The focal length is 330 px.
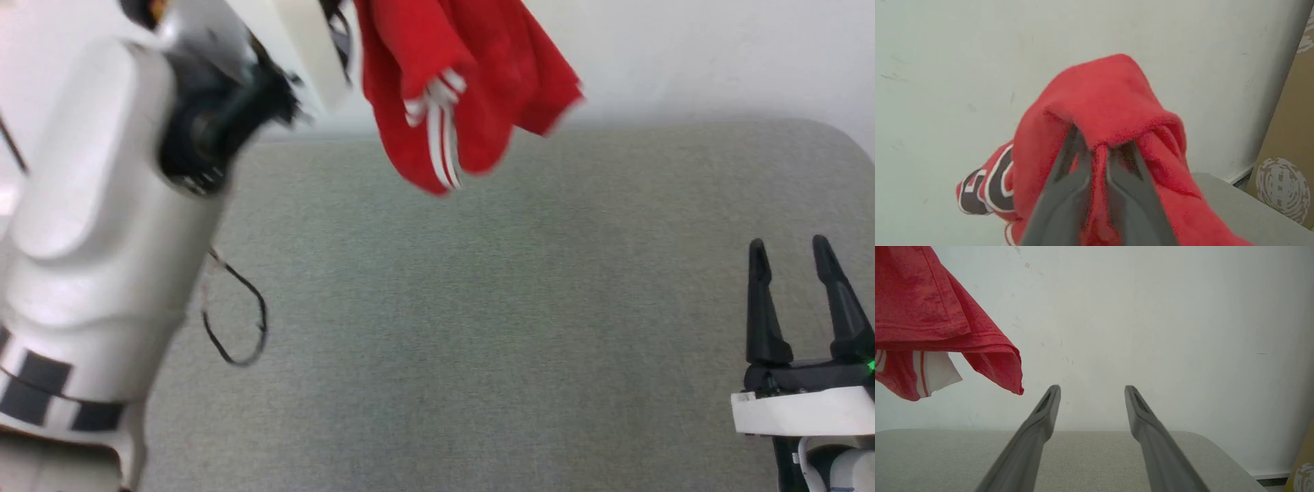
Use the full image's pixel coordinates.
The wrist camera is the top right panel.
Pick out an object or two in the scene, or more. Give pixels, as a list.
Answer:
- garment (1112,97)

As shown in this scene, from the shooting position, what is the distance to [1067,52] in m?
0.525

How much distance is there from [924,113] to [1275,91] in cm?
108.4

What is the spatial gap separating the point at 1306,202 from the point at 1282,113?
30.7cm

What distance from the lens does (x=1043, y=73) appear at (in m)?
0.518

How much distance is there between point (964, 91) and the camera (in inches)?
18.03

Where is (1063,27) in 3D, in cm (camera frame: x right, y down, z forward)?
(-4.6, -14.6, 50.0)

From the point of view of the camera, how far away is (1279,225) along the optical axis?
64.5 centimetres

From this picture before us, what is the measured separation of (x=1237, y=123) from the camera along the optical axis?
102.7cm

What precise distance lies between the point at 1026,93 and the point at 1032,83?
1.7cm

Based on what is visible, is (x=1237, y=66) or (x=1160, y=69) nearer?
(x=1160, y=69)

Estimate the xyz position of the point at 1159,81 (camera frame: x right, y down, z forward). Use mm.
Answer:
(140, -90, 699)

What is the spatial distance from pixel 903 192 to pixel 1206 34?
2.102ft

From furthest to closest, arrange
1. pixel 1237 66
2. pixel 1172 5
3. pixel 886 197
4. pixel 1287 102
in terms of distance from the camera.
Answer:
pixel 1287 102 → pixel 1237 66 → pixel 1172 5 → pixel 886 197

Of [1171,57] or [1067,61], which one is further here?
[1171,57]

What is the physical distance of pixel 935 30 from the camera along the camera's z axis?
1.303ft

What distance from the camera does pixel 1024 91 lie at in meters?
0.513

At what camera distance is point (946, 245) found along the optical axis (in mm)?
562
